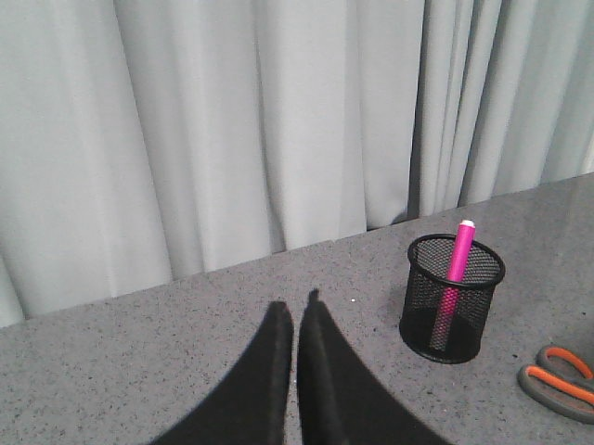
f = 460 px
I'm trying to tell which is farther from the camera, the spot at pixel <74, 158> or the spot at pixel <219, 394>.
the spot at pixel <74, 158>

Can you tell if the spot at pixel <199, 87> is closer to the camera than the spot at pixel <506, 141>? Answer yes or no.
yes

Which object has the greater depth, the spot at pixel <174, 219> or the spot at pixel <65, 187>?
the spot at pixel <174, 219>

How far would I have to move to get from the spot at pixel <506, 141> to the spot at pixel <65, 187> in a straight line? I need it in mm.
665 mm

